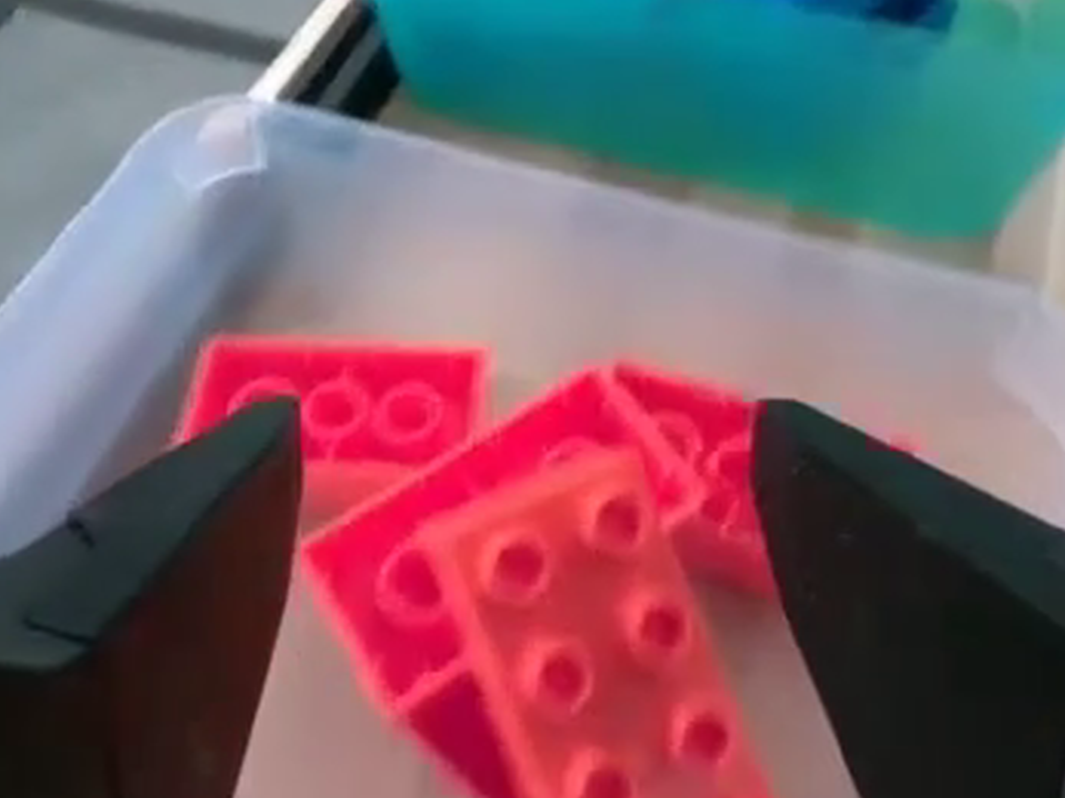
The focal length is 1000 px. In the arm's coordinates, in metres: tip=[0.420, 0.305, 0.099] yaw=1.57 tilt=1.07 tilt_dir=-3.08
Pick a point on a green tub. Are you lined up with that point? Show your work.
Green tub: at (756, 65)
Spot straight below the gripper: (561, 585)
Gap right in the image ~ 0.053 m
Gap up in the image ~ 0.125 m
Image right, in the arm's axes = (cos(yaw), sin(yaw)) = (cos(1.57), sin(1.57)) = (0.001, 1.000)
Image up, in the arm's axes = (-sin(yaw), cos(yaw)) = (-1.000, 0.001)
Move = gap right * image right + gap up * image up = 0.053 * (0.001, 1.000) + 0.125 * (-1.000, 0.001) = (-0.125, 0.053) m
Goal = tip + move = (0.420, 0.305) + (-0.125, 0.053) = (0.295, 0.358) m
Length of the move = sqrt((-0.125)**2 + 0.053**2) = 0.136 m
Lined up (within 0.02 m)? 0.136 >= 0.02, so no
